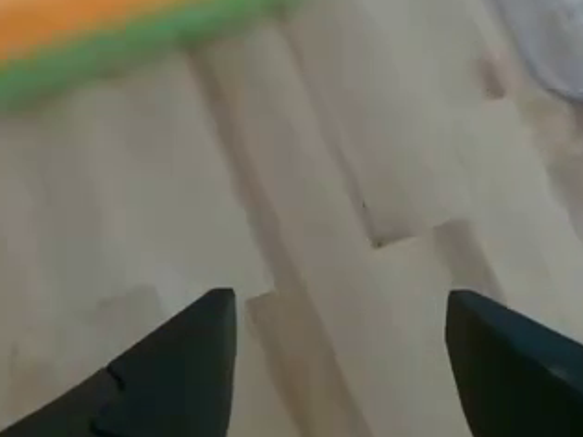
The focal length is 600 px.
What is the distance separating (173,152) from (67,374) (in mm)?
95

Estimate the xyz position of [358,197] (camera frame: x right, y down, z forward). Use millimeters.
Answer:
(28, -9, 255)

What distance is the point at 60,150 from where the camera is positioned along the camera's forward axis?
24.3 centimetres

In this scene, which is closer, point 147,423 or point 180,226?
point 147,423

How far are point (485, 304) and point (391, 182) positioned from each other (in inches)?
6.35

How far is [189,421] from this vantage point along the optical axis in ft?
0.24

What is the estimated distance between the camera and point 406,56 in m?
0.27

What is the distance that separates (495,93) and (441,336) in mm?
114

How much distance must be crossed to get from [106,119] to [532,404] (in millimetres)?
211

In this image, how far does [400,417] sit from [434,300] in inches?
1.92

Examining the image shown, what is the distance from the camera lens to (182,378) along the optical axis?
0.07m

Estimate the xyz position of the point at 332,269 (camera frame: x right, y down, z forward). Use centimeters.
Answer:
(1.7, 2.1, 24.7)

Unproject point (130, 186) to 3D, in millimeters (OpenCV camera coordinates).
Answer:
(-65, -13, 244)

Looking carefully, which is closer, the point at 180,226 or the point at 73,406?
the point at 73,406

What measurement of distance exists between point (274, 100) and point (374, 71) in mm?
48

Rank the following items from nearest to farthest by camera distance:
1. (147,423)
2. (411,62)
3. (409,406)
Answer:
(147,423)
(409,406)
(411,62)

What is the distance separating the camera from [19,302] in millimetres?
228

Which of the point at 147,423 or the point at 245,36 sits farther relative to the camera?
the point at 245,36

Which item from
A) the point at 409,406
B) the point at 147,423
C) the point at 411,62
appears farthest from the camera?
the point at 411,62

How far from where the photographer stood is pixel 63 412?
62 millimetres

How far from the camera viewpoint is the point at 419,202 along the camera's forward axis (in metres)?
0.26

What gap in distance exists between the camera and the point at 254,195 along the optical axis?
25.0 cm

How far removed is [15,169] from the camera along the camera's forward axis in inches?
9.42
